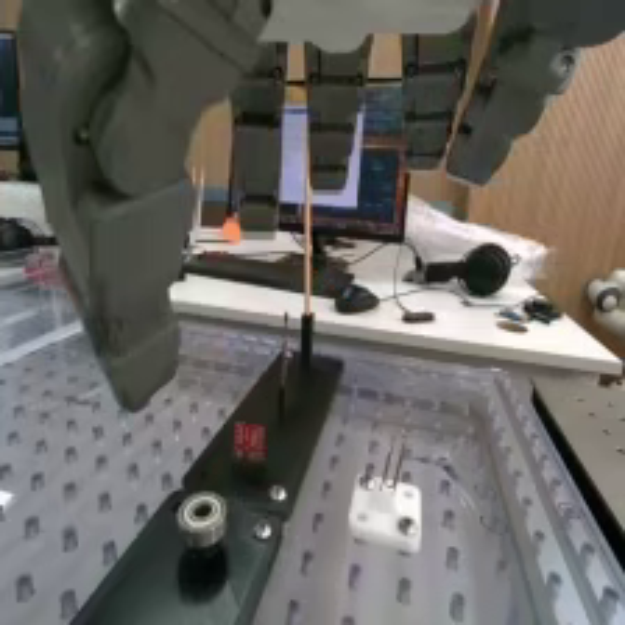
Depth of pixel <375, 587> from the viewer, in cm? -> Approx. 18.1 centimeters
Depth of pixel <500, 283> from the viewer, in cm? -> Approx. 91.0 centimeters
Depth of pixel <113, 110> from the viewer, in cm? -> Approx. 6.0 centimeters
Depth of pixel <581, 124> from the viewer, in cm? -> Approx. 212.5 centimeters
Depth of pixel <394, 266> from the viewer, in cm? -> Approx. 117.9 centimeters
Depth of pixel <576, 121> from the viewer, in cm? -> Approx. 212.7 centimeters
